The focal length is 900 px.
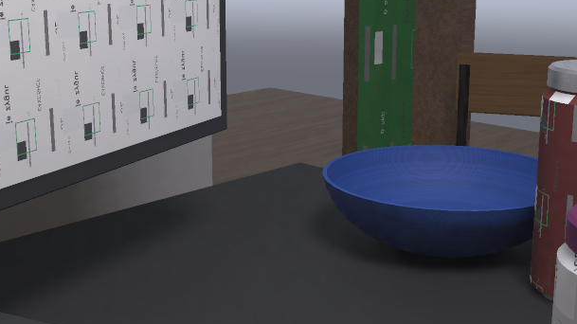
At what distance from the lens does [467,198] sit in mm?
749

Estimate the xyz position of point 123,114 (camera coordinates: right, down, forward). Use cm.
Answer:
(-10.0, -2.9, 55.7)

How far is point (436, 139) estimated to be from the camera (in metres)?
2.805

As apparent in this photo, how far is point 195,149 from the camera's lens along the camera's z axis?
3.333ft

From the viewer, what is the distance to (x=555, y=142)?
548 mm

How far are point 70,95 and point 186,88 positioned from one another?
11.5 cm

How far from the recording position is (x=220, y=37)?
2.118 feet

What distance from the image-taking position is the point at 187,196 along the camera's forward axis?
806 millimetres

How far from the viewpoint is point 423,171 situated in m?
0.767

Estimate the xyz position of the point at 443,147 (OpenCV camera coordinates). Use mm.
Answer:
(133, -13, 769)

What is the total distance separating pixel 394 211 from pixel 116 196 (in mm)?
423

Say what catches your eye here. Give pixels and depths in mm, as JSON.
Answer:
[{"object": "bowl", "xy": [437, 189], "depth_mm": 759}]

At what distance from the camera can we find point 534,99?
227.0 centimetres
